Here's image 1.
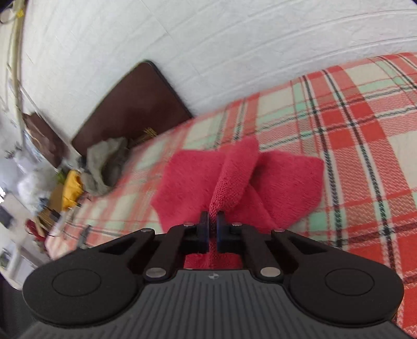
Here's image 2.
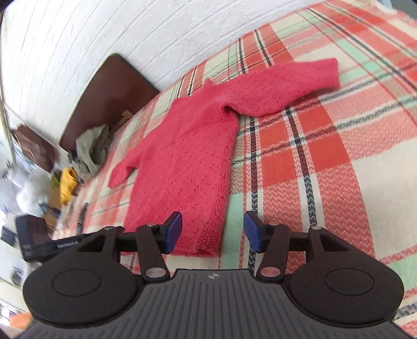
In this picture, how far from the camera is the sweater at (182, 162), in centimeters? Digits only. 27.5
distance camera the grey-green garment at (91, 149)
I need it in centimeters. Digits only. 64.2
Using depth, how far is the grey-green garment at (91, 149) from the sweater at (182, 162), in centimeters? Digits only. 56.8
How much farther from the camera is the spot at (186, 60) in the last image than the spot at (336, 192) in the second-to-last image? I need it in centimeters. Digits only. 38.2
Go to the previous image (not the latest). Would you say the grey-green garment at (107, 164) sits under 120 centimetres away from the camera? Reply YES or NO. YES
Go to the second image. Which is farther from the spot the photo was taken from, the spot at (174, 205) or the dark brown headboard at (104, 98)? dark brown headboard at (104, 98)
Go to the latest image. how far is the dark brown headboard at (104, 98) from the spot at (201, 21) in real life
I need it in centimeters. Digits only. 50.1
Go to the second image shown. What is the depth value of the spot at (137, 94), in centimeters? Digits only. 66.6
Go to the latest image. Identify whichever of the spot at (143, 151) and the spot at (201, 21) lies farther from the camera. spot at (201, 21)
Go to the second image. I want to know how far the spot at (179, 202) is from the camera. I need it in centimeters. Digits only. 22.5
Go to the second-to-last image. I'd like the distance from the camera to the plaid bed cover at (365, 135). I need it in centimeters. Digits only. 19.3
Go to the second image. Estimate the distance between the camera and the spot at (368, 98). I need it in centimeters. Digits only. 14.1
